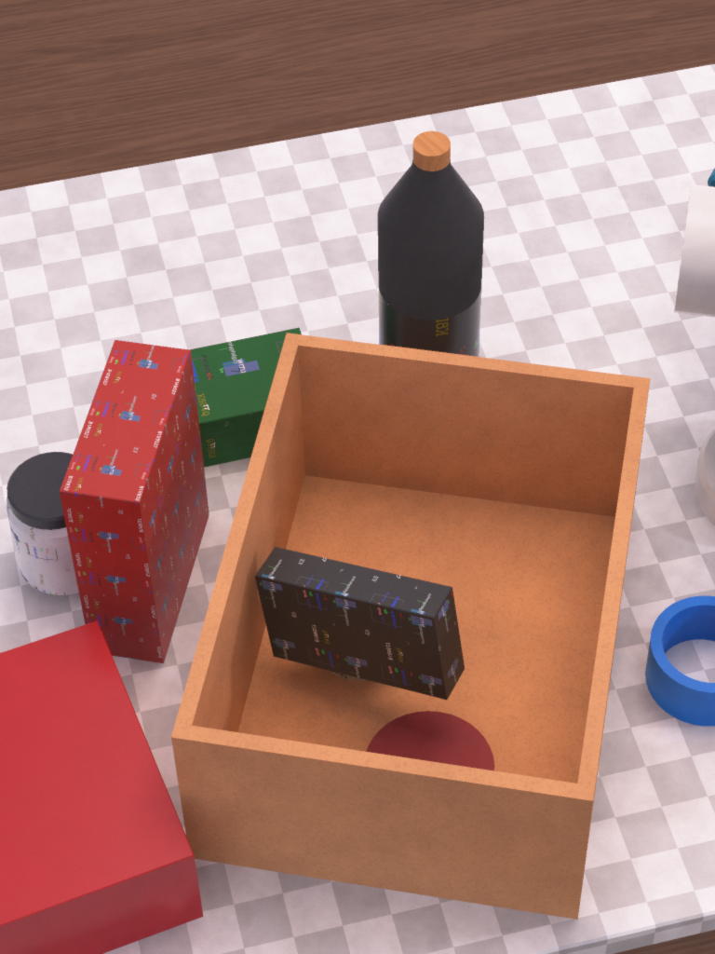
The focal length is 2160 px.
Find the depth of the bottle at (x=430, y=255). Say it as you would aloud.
One hundred seventy-five centimetres.

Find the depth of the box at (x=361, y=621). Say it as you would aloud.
One hundred sixty-six centimetres.

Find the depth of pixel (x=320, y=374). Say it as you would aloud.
One hundred seventy-nine centimetres.

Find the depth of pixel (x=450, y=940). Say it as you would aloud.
One hundred sixty-one centimetres.

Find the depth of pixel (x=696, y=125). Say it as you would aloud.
Two hundred nineteen centimetres.

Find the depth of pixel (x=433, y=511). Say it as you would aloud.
One hundred eighty-seven centimetres.

